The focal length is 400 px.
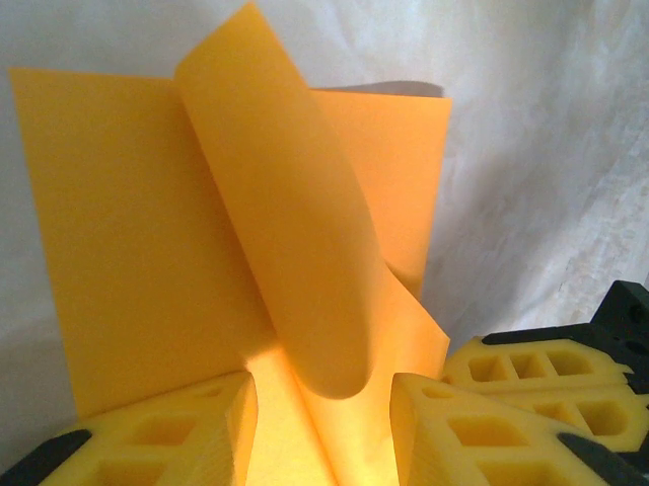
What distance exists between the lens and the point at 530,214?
6.93 inches

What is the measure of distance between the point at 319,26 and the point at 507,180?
10.4 centimetres

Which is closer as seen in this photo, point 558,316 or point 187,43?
point 187,43

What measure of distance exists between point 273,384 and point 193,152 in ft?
0.195

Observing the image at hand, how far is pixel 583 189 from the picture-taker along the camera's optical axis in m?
0.215

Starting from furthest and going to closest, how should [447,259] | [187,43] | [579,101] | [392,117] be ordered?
[579,101] → [447,259] → [392,117] → [187,43]

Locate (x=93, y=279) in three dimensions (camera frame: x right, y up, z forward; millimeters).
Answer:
(-36, -5, 64)

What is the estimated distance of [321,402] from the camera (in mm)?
104

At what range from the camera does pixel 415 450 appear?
2.84 inches

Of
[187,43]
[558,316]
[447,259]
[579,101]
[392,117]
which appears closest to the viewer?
[187,43]

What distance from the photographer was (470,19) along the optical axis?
0.108m

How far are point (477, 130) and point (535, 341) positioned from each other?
0.073 meters

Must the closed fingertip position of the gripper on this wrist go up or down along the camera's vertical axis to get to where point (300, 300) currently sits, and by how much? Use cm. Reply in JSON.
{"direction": "up", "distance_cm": 2.4}

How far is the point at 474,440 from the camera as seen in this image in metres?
0.073

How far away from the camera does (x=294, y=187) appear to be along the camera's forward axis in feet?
0.229

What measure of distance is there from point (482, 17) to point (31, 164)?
11.6cm

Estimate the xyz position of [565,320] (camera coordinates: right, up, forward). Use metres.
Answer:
(0.172, -0.051, 0.274)

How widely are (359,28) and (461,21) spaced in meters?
0.039

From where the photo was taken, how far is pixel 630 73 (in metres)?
0.209

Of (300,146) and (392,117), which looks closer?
(300,146)

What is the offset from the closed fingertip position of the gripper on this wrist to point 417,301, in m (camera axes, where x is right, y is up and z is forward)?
(0.032, 0.016, 0.037)

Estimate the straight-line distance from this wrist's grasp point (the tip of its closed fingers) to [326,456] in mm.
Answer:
42

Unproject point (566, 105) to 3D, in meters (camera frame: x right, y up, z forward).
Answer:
(0.105, 0.060, 0.167)

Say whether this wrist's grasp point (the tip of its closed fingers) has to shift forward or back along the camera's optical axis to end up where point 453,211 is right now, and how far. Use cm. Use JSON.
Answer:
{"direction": "forward", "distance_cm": 3.8}

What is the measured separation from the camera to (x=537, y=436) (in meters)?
0.063
